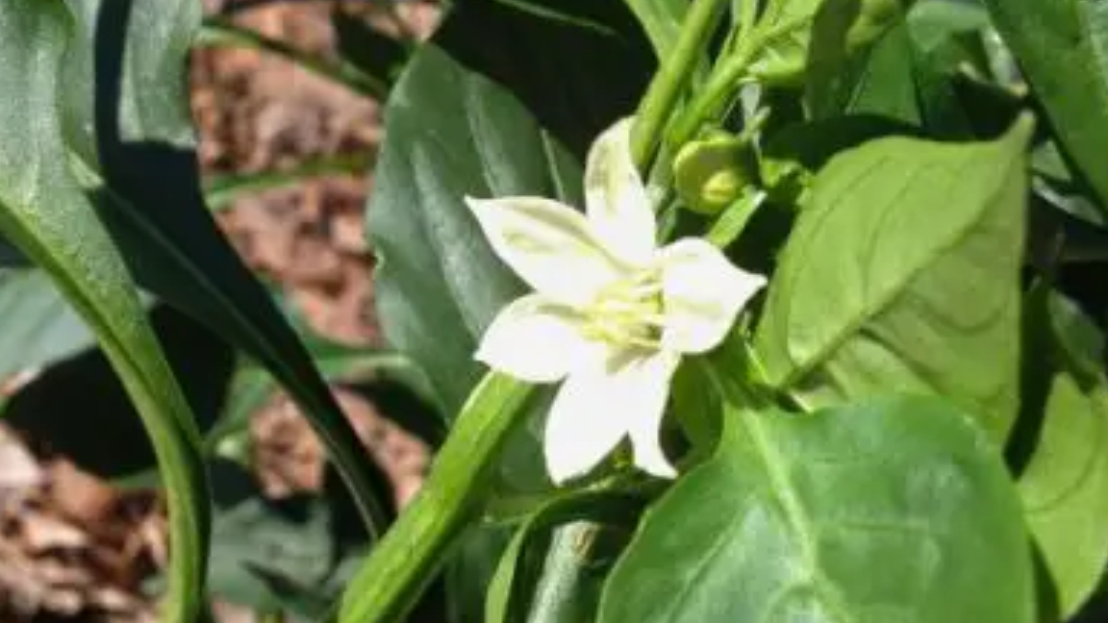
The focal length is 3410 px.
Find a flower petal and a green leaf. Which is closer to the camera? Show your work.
Flower petal: pixel (549, 246), depth ≈ 29.9 cm
Green leaf: pixel (154, 93), depth ≈ 36.9 cm
Depths: 29.9 < 36.9
Closer: flower petal
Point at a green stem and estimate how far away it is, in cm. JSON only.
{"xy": [350, 618], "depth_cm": 30.1}
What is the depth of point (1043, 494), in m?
0.277
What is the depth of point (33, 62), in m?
0.320
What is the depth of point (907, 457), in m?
0.273
